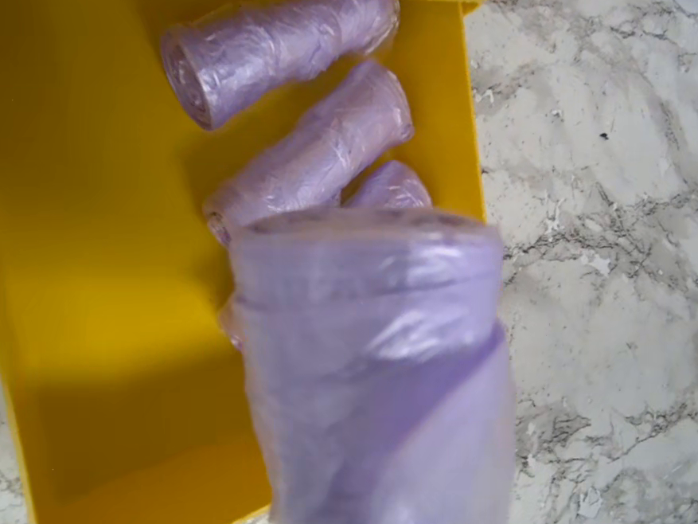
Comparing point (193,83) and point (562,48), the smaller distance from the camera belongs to point (193,83).
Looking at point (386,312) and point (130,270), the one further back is point (130,270).
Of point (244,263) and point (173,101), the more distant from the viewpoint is point (173,101).
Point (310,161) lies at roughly twenty-two centimetres from the camera.
